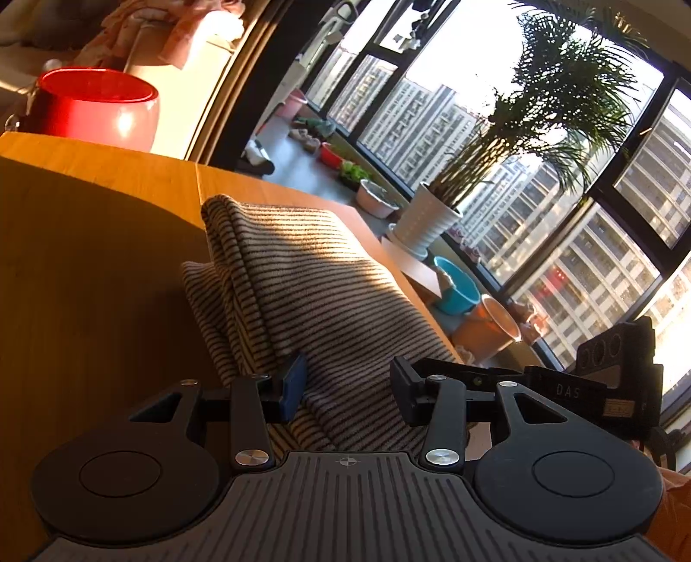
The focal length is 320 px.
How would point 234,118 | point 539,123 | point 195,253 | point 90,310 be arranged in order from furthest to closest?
point 539,123 > point 234,118 > point 195,253 > point 90,310

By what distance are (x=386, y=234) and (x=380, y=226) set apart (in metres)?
0.142

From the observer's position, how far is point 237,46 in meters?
0.679

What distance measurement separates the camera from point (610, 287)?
142.0 centimetres

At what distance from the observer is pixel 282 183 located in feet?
5.980

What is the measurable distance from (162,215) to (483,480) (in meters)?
0.293

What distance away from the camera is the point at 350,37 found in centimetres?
292.3

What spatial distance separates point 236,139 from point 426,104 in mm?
1799

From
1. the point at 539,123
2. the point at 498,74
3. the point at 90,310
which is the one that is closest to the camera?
the point at 90,310

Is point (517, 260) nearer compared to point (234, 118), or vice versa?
point (234, 118)

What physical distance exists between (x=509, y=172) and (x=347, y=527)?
223.4cm

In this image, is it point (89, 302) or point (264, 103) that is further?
point (264, 103)

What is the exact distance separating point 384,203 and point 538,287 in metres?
1.173

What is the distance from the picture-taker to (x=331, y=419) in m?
0.130

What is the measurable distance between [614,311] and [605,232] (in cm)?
46.2

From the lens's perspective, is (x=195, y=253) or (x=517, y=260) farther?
(x=517, y=260)

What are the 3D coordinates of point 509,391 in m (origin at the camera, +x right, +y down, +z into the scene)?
(0.050, 0.033, 0.087)

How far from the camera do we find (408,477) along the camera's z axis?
0.185ft

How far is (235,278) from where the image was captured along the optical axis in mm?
148

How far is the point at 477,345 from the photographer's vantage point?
4.813 feet

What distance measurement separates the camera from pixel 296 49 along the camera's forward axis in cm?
103.5

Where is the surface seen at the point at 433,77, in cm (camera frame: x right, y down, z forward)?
(72.7, -174.6, 223.8)

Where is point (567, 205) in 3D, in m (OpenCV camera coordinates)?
(1.336, -0.485, 1.580)
